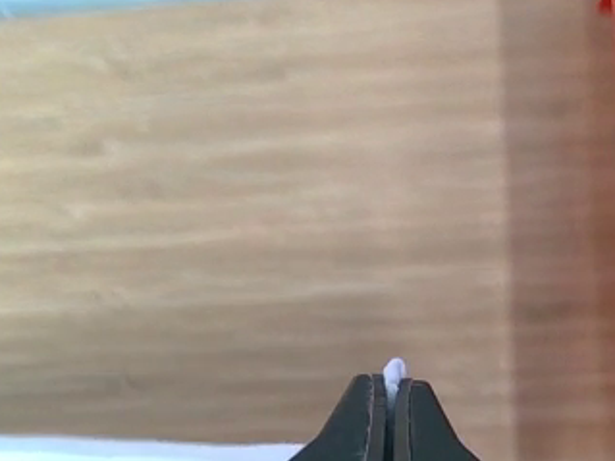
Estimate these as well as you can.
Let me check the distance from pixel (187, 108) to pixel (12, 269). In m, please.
Approximately 0.086 meters.
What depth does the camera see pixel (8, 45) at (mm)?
Approximately 302 millimeters.
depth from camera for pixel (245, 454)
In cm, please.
Approximately 25.4 centimeters.
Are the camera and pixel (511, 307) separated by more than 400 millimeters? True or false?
False.
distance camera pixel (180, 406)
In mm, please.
Approximately 264 millimeters.
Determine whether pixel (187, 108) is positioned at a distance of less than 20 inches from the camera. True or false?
True.
